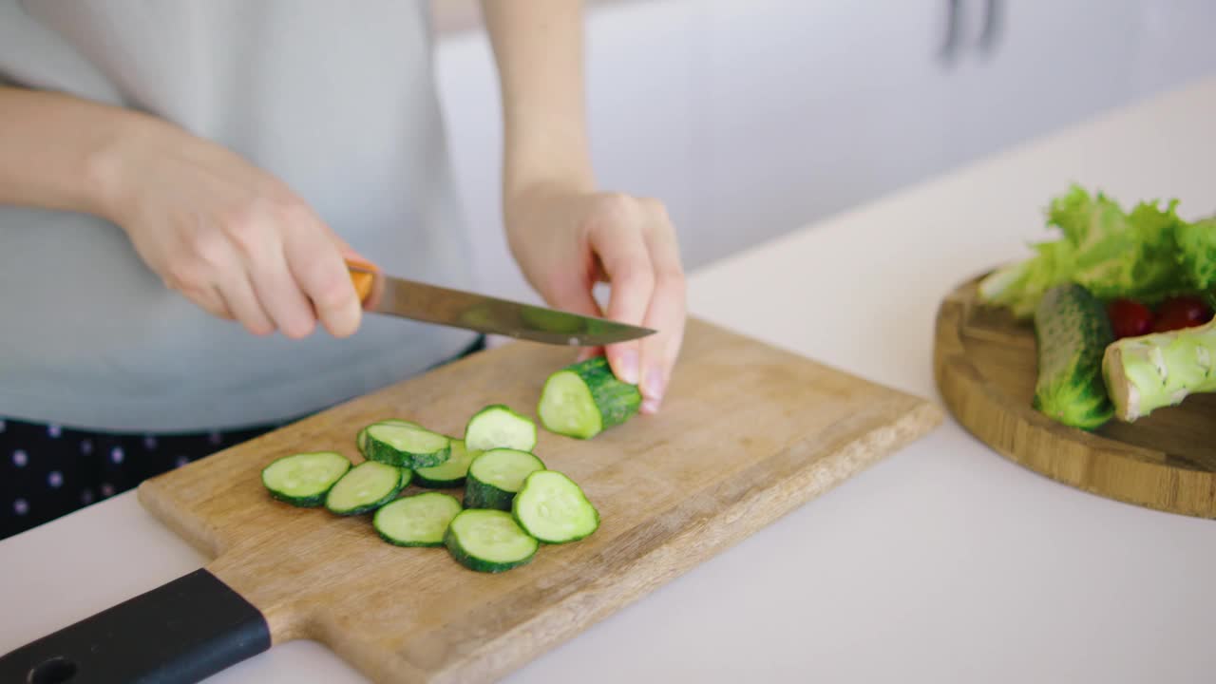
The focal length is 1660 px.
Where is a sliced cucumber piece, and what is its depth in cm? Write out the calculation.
Location: (586, 399)
Endpoints: (537, 408), (639, 392)
Size in the image = √((639 - 537)² + (408 - 392)²) = 103 px
Physical size ≈ 4.8 cm
Depth = focal length · physical size / size in the image = 1660 · 4.8 / 103 = 77.4 cm
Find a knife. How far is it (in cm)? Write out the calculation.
Location: (483, 312)
Endpoints: (351, 280), (651, 333)
Size in the image = √((651 - 351)² + (333 - 280)²) = 305 px
Physical size ≈ 14.1 cm
Depth = focal length · physical size / size in the image = 1660 · 14.1 / 305 = 76.7 cm
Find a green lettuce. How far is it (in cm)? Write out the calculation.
Location: (1111, 254)
Endpoints: (981, 280), (1215, 238)
Size in the image = √((1215 - 981)² + (280 - 238)²) = 238 px
Physical size ≈ 11.5 cm
Depth = focal length · physical size / size in the image = 1660 · 11.5 / 238 = 80.2 cm
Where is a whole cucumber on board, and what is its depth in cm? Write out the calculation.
Location: (1072, 357)
Endpoints: (1068, 282), (1077, 427)
Size in the image = √((1077 - 1068)² + (427 - 282)²) = 145 px
Physical size ≈ 6.5 cm
Depth = focal length · physical size / size in the image = 1660 · 6.5 / 145 = 74.4 cm
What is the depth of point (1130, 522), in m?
0.708
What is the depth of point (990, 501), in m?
0.725
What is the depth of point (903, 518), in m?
0.716
